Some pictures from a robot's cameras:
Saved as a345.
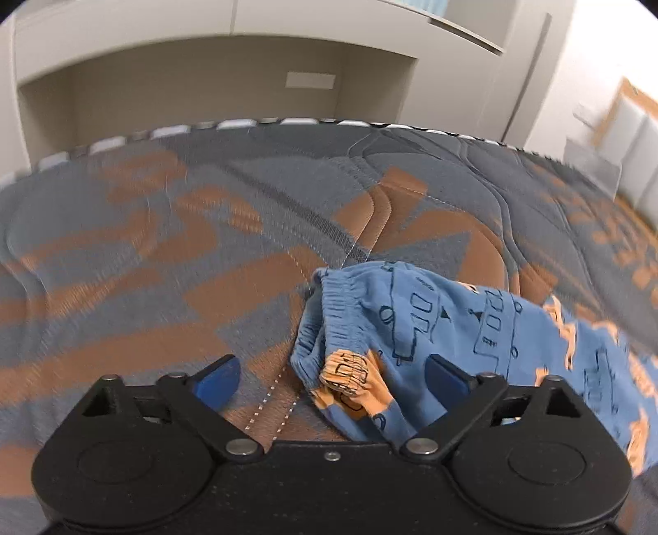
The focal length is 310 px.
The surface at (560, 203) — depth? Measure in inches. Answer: 22.6
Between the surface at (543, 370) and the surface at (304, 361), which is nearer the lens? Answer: surface at (304, 361)
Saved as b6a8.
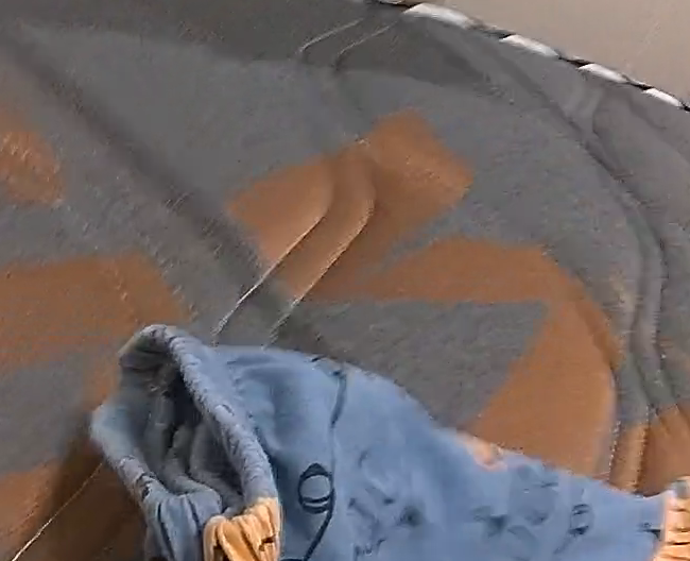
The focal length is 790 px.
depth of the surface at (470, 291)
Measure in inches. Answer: 15.4
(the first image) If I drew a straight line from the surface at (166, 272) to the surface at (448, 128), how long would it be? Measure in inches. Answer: 55.1
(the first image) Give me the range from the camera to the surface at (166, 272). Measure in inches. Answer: 9.3
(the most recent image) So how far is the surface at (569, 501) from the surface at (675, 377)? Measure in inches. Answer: 7.7
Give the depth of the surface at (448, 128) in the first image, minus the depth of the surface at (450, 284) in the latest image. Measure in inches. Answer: 33.2
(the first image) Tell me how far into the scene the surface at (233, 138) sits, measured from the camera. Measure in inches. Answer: 16.7
